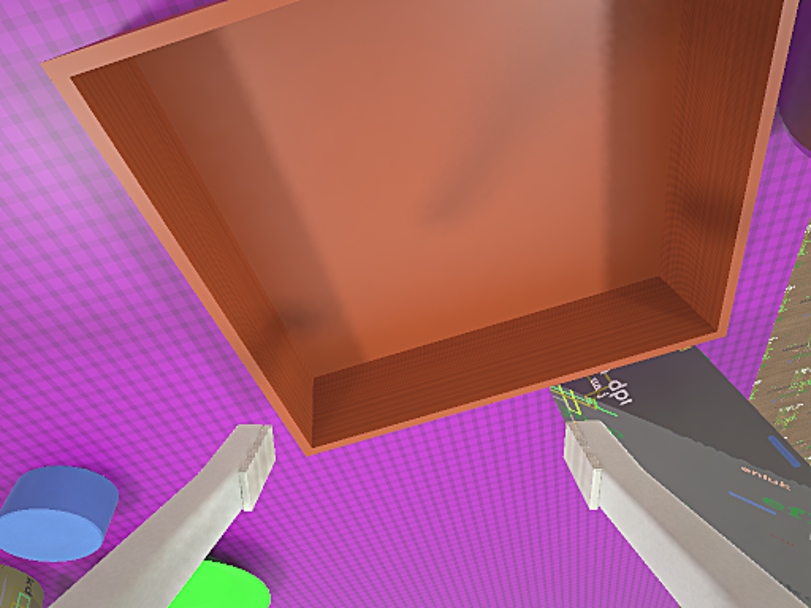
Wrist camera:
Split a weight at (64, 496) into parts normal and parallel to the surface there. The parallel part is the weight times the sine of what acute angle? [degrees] 90
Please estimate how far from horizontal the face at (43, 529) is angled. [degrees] 0
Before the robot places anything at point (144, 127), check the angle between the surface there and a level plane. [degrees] 90
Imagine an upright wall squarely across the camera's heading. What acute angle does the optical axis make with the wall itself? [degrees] 37
